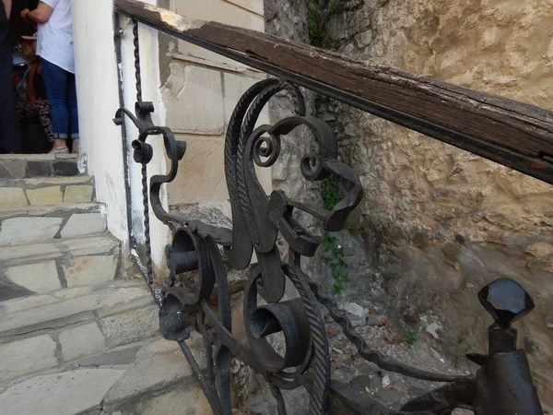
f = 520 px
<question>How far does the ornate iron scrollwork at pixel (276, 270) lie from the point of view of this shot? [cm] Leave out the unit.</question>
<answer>80.5</answer>
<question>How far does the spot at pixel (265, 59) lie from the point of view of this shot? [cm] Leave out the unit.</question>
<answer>78.3</answer>
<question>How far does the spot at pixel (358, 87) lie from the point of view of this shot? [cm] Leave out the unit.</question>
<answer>66.6</answer>
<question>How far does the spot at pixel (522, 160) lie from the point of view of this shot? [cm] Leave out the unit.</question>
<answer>54.8</answer>
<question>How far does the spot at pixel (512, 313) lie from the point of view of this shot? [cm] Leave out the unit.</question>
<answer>56.8</answer>
